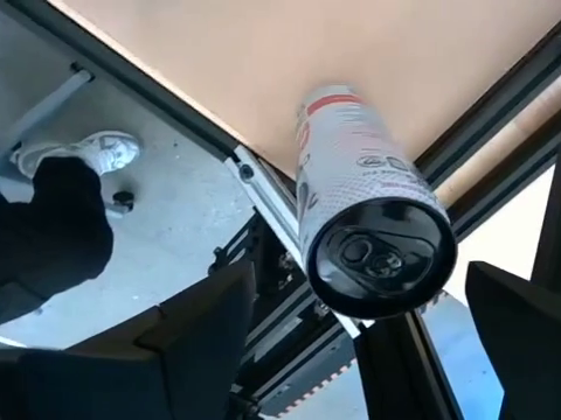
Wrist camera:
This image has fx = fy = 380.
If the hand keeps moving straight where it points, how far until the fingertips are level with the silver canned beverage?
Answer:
1.0 inches
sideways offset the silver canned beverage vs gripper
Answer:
right by 0.3 inches
